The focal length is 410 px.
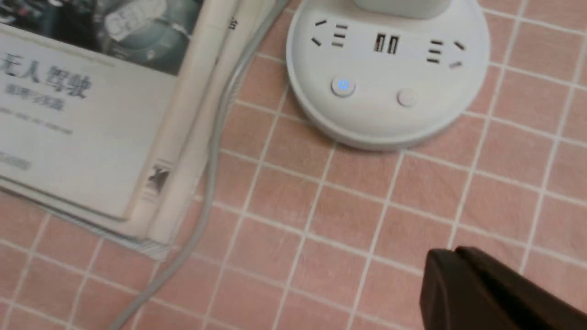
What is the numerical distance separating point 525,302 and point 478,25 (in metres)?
0.23

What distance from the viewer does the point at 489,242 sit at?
28.5 centimetres

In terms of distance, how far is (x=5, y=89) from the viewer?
0.29 meters

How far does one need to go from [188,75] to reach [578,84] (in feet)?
0.89

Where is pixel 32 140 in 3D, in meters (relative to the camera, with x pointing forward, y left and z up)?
(0.284, 0.177, 0.020)

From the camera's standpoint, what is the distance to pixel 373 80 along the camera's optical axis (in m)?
0.27

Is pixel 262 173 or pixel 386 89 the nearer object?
pixel 386 89

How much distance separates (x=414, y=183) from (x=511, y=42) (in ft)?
0.40

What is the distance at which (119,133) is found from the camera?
0.916ft

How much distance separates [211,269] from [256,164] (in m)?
0.08

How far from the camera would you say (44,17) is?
292 mm

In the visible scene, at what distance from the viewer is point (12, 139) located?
0.28 meters

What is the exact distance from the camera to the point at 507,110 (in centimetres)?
29.3

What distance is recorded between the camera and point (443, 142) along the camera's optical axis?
0.967ft

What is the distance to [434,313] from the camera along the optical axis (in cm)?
10.9

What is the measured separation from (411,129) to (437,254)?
0.555ft

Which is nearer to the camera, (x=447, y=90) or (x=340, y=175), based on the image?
(x=447, y=90)

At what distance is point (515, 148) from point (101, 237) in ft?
0.99

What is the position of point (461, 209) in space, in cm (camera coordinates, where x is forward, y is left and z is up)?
(28.9, -11.6, -2.8)

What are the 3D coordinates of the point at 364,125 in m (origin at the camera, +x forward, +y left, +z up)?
(0.273, -0.046, 0.029)

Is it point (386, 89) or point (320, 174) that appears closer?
point (386, 89)
